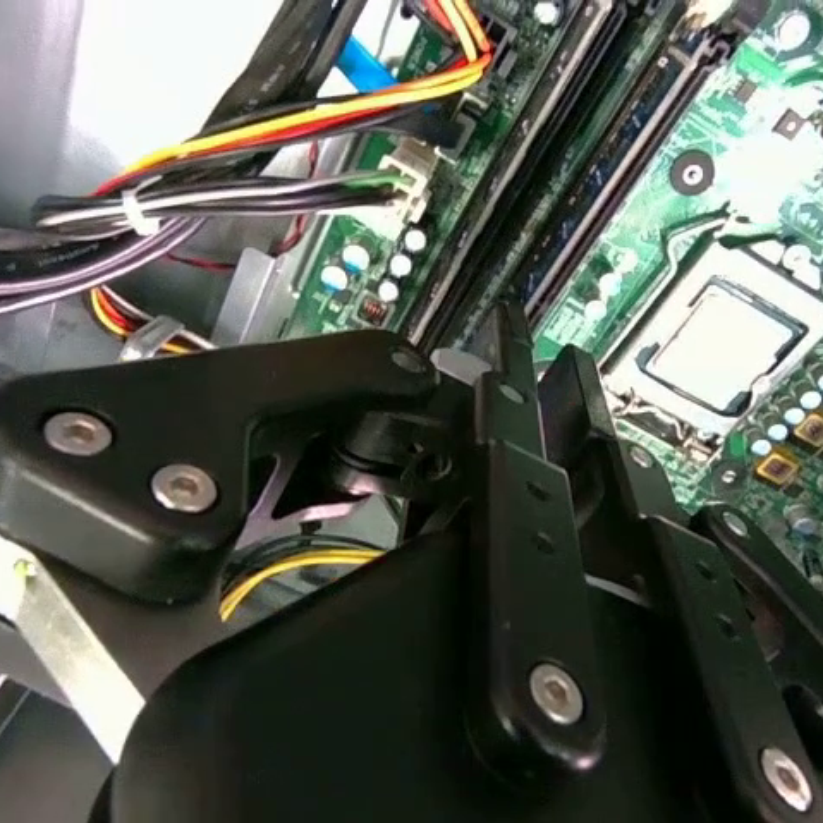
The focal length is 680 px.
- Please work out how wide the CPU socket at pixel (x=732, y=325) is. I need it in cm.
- It measures about 5.4 centimeters.
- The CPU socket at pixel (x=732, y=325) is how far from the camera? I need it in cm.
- Roughly 20.1 centimeters from the viewpoint.
